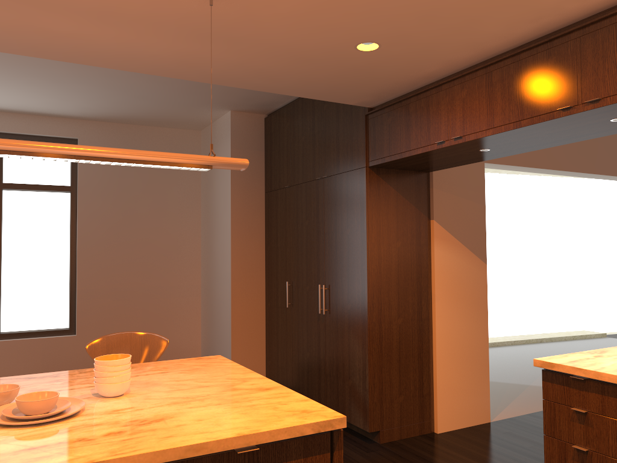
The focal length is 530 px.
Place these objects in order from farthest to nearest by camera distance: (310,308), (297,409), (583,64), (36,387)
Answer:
1. (310,308)
2. (583,64)
3. (36,387)
4. (297,409)

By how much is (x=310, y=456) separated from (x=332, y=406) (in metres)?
2.89

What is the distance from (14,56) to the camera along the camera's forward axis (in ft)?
13.5

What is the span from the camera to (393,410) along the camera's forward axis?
417 centimetres

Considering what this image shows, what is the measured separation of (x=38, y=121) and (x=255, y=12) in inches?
169

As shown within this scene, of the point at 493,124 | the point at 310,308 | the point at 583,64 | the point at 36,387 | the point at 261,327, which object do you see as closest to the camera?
the point at 36,387

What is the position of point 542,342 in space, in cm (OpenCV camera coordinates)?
(378, 180, 864)

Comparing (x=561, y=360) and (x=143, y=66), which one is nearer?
(x=561, y=360)

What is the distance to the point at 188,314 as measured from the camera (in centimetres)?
645

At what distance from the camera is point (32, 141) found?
1.95m

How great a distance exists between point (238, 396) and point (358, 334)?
226 centimetres

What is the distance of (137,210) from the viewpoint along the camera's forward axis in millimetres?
6241

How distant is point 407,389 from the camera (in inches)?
167

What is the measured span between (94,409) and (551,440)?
7.10 ft

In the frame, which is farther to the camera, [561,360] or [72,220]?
[72,220]

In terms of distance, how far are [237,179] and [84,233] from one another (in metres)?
1.87

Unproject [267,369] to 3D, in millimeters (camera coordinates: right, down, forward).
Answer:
(-442, 1475, 5723)

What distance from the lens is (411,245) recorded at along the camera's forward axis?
170 inches

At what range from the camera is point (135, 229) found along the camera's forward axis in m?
6.23

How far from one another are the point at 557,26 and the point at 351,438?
3.22 meters

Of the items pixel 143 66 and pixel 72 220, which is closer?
pixel 143 66

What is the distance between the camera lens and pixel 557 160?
5.18 metres

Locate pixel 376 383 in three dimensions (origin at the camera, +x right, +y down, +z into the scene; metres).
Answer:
(0.53, 1.17, 4.11)
